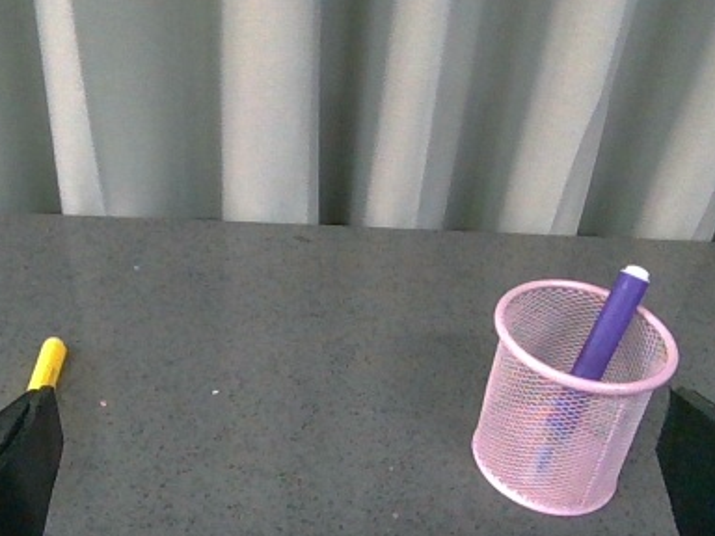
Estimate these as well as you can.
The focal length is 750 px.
**Question:** What's the range from the camera to pixel <241, 153>?
**Answer:** approximately 63.2 centimetres

**Question:** What's the range from the camera to pixel <47, 200>?
**Answer:** approximately 68.3 centimetres

**Question:** What's the range from the camera to pixel <367, 520>?
**Answer:** approximately 39.2 centimetres

**Question:** What's the range from the camera to pixel <274, 129>?
**Answer:** approximately 61.2 centimetres

**Question:** What's the range from the camera to pixel <596, 360>?
**Answer:** approximately 40.7 centimetres

